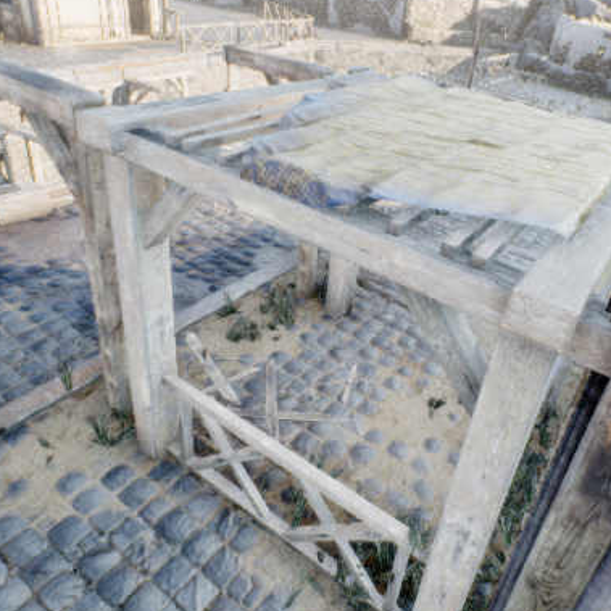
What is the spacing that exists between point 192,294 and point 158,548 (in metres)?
3.39

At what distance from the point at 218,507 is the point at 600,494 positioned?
10.9 ft

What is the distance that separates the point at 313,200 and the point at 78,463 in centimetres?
361

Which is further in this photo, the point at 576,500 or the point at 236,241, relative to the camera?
the point at 236,241

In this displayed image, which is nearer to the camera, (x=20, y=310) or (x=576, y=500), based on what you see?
(x=576, y=500)

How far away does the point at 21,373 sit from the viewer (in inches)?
228

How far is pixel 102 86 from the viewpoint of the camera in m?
16.7

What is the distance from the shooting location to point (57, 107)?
145 inches

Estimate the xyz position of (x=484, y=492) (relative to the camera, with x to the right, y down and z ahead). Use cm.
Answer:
(92, 93, 262)

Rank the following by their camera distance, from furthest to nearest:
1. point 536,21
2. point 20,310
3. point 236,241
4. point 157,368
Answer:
1. point 536,21
2. point 236,241
3. point 20,310
4. point 157,368

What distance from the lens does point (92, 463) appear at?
4.95 metres

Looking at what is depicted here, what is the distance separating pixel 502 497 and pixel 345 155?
1.97 metres

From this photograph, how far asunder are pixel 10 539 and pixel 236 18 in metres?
33.9

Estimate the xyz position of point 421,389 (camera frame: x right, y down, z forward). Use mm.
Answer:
(1331, 910, 5794)

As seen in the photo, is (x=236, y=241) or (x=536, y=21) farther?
(x=536, y=21)

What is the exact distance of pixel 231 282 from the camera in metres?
7.33

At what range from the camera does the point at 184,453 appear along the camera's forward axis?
190 inches

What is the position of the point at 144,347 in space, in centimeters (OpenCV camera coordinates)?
(-119, 28, 425)

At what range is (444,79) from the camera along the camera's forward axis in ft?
75.2

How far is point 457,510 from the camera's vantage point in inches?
110

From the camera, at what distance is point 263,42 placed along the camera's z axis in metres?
24.9

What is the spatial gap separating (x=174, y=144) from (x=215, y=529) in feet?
9.95

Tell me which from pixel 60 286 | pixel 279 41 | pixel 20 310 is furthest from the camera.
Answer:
pixel 279 41
